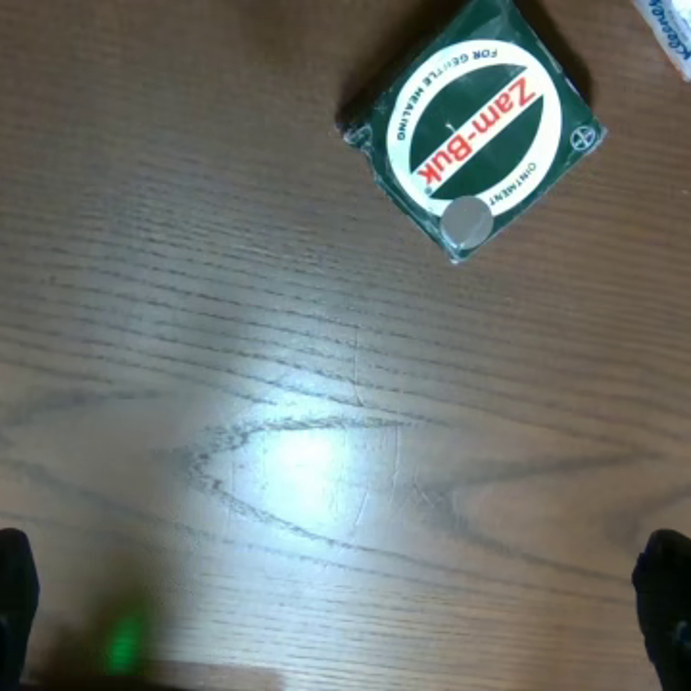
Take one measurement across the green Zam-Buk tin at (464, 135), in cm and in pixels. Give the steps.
Physical size ≈ 6.3 cm
Opposite edges: (394, 199), (551, 58)
Size in pixels = √((551 − 394)² + (199 − 58)²) = 211 px
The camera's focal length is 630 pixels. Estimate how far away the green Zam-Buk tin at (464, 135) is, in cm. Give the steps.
Distance = focal length × physical size / size in pixels = 630 × 6.3 / 211 = 18.8 cm
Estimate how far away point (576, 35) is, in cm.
20.7
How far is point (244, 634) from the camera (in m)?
0.326
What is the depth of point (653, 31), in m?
0.206
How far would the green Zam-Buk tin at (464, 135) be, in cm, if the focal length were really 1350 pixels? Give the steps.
Distance = focal length × physical size / size in pixels = 1350 × 6.3 / 211 = 40.3 cm
